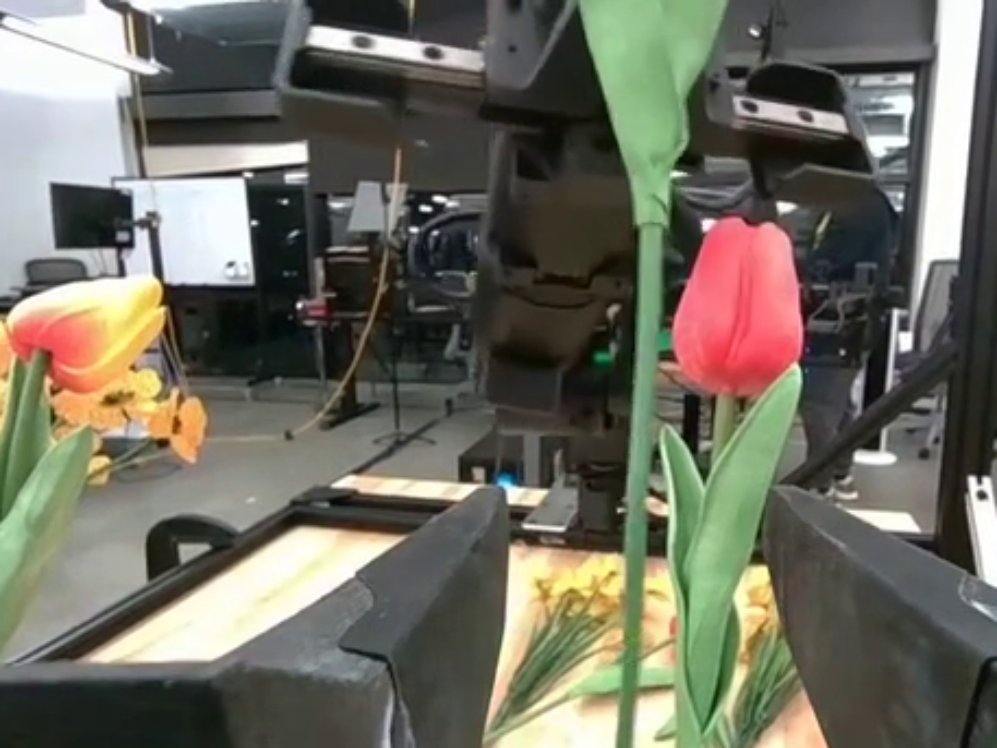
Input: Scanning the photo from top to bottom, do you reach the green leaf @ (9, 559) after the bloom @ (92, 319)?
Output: yes
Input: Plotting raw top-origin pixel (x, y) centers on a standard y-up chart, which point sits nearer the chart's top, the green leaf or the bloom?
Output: the green leaf
